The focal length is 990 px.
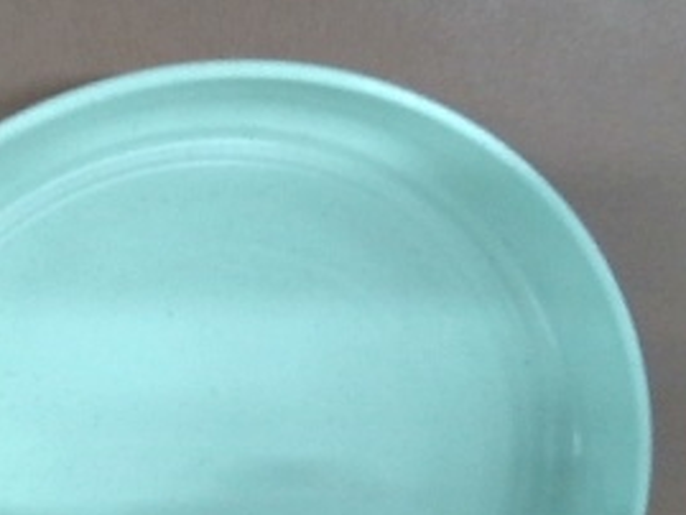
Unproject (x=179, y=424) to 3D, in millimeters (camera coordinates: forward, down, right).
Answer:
(222, 38, -37)

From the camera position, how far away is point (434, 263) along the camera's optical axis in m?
0.23

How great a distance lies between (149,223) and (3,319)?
37mm

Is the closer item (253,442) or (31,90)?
(31,90)

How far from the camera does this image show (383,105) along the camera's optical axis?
20.3 cm

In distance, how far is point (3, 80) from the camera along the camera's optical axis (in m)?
0.20

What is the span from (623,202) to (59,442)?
147 millimetres

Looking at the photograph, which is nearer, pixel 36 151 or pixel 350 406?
pixel 36 151

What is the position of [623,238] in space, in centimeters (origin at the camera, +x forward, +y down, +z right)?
(25.6, -0.4, 6.8)

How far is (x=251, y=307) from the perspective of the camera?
22.2cm

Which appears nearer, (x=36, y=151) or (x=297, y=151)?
(x=36, y=151)

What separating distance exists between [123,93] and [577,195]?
0.12m

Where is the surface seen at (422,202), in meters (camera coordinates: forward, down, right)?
(0.223, -0.012, 0.017)

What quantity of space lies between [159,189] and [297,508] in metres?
0.09

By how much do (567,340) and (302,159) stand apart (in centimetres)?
7.6

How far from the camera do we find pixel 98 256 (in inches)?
8.14

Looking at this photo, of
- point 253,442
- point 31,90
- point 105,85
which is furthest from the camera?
point 253,442

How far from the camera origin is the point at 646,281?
0.855 ft

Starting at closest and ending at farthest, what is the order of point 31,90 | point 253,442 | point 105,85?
point 105,85, point 31,90, point 253,442

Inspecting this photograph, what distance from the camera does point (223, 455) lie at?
0.743 feet

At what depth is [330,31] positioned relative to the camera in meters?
0.22

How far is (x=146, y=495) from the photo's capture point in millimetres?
222

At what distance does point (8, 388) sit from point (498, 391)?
0.379 feet
